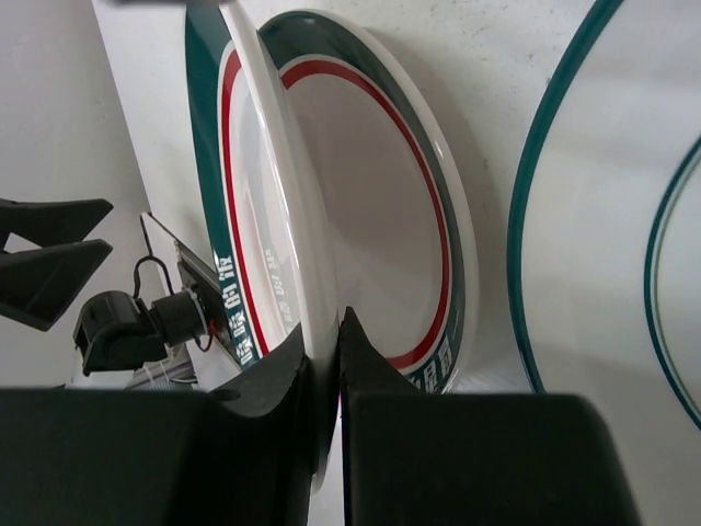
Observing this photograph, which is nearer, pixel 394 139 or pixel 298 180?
pixel 298 180

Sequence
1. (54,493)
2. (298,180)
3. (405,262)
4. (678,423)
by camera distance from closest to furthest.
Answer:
(54,493)
(298,180)
(678,423)
(405,262)

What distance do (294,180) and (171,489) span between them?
0.068 m

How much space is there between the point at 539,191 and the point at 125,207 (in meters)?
0.785

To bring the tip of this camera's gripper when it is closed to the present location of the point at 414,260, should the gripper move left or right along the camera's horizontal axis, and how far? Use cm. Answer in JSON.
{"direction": "right", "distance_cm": 3.3}

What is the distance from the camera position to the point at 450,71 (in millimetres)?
147

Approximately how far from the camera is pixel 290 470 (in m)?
0.074

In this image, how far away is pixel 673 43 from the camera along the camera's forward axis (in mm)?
97

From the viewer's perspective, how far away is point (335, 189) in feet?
0.702

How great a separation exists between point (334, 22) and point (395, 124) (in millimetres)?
41

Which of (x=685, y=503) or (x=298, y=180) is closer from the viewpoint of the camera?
(x=298, y=180)

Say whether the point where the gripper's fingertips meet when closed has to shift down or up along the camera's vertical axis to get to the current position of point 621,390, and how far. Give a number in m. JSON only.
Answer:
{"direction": "down", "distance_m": 0.022}

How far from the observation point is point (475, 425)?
1.28 inches

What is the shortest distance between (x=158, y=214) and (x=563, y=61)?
0.661m

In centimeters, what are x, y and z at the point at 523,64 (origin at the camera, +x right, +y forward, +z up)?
(5.1, 12.6, 6.1)

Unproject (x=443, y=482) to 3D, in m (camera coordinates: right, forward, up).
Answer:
(0.007, 0.030, -0.015)

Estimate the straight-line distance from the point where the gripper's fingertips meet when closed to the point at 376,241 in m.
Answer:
0.064

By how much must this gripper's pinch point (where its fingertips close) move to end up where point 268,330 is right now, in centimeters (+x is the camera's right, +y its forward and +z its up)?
(-3.9, 8.9, -1.7)

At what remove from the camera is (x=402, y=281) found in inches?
7.69

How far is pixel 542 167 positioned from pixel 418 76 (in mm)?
60

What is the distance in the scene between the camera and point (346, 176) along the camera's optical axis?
0.204m

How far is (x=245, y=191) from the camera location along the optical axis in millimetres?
224

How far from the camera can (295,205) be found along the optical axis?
0.301 feet

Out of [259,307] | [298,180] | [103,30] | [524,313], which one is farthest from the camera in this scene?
[103,30]

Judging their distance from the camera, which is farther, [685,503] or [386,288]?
[386,288]

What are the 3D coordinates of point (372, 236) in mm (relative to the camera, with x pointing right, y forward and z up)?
(10, 203, 16)

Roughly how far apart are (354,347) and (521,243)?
0.076m
